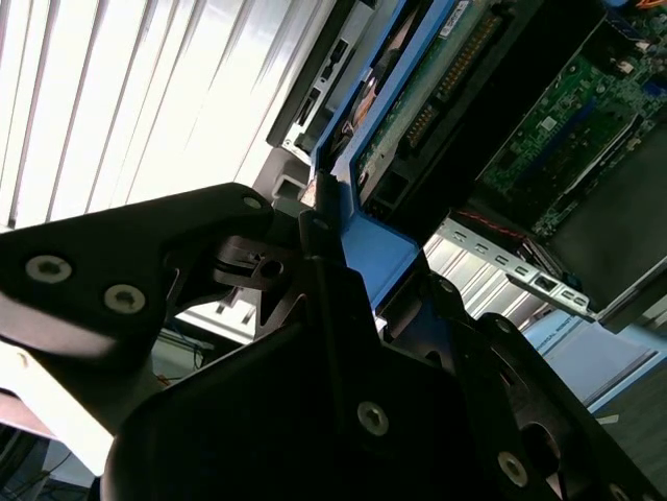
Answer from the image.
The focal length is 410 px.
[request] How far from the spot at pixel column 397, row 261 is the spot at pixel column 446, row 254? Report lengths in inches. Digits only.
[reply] 16.6
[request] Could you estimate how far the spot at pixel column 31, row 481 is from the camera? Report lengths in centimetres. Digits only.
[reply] 184.3
